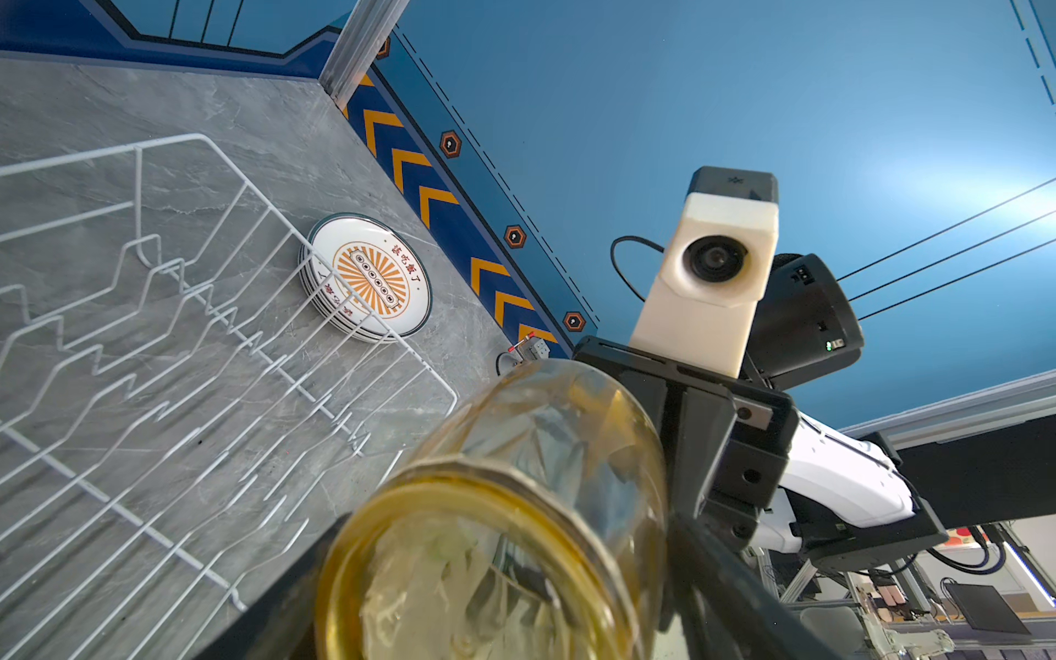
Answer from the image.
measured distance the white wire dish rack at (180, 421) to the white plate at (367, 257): 27 cm
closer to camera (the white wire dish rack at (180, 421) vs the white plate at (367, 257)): the white wire dish rack
